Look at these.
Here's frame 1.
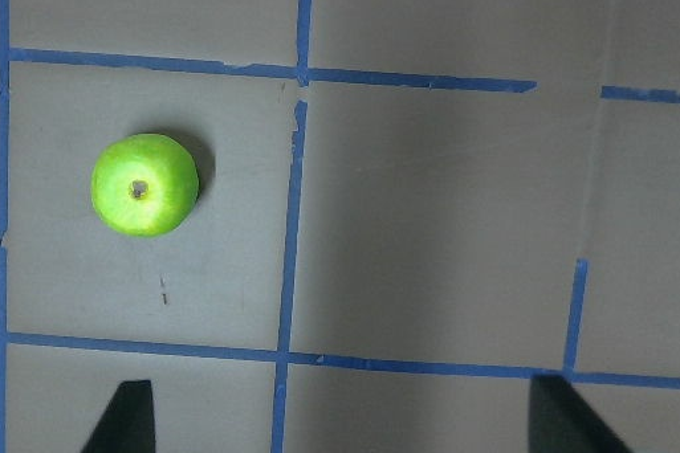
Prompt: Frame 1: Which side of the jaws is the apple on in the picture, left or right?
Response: left

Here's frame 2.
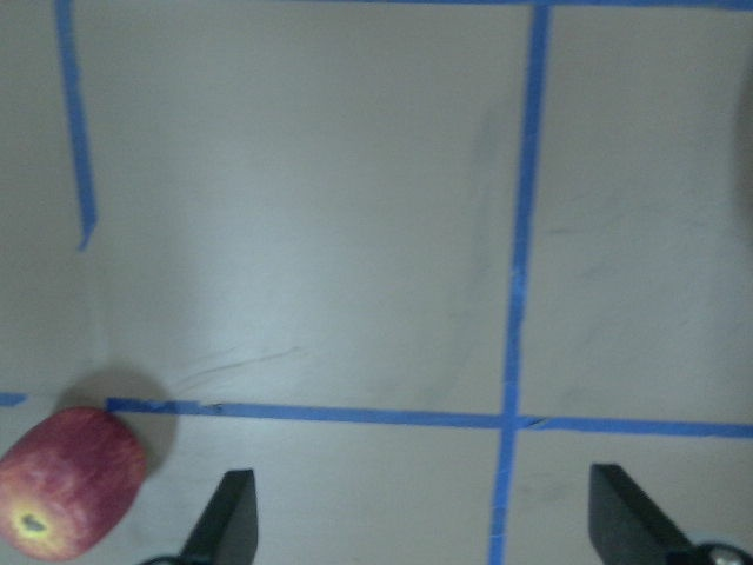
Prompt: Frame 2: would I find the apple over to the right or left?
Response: left

